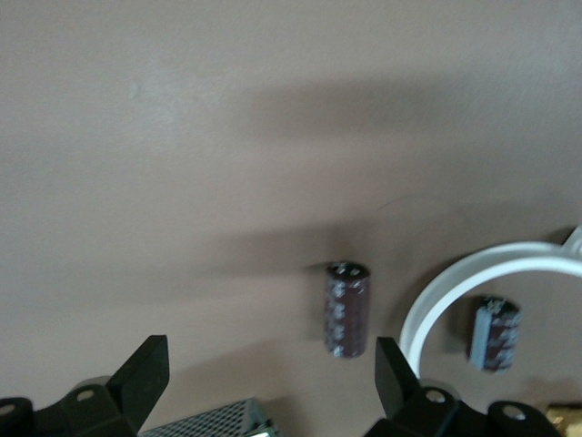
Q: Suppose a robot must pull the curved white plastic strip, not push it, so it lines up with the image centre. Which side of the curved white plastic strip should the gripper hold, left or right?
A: left
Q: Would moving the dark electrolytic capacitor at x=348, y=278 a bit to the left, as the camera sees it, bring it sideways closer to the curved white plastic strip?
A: no
